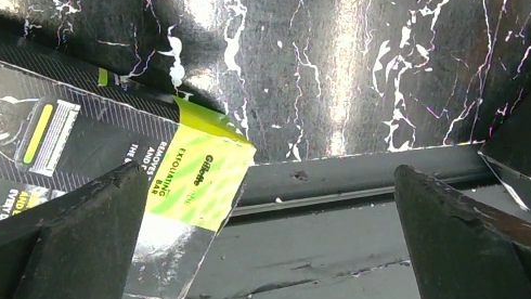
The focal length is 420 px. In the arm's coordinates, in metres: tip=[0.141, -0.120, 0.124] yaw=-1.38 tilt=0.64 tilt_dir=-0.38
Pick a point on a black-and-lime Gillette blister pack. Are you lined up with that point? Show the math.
Black-and-lime Gillette blister pack: at (30, 120)
Spot straight below the gripper: (201, 88)
Error right in the image: about -0.082 m
Error up in the image: about 0.008 m, after correcting for the viewing angle (in raw pixels, the point is below the landing spot)
Image right, in the arm's axes = (cos(yaw), sin(yaw)) = (cos(-1.38), sin(-1.38)) = (0.190, -0.982)
Image up, in the arm's axes = (-sin(yaw), cos(yaw)) = (0.982, 0.190)
Move = error right * image right + error up * image up = -0.082 * (0.190, -0.982) + 0.008 * (0.982, 0.190) = (-0.008, 0.082) m
Target = tip + move = (0.141, -0.120) + (-0.008, 0.082) = (0.133, -0.038) m
Length of the move = sqrt((-0.008)^2 + 0.082^2) = 0.082 m
Lined up (within 0.02 m)? 0.082 >= 0.02, so no
